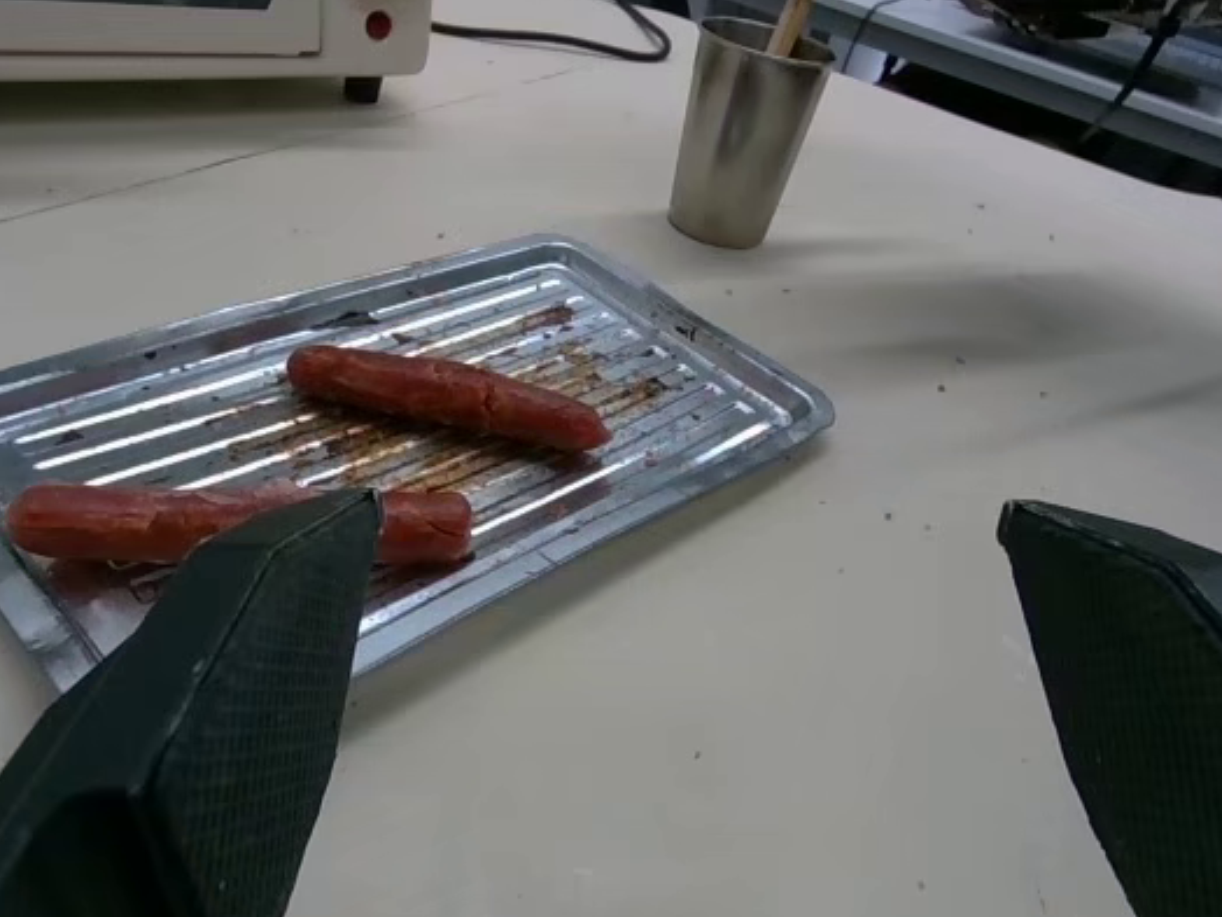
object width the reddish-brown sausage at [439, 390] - 18 mm
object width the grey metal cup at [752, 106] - 50 mm
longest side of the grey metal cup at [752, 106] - 99 mm
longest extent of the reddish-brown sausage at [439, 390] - 89 mm
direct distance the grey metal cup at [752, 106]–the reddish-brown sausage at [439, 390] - 207 mm
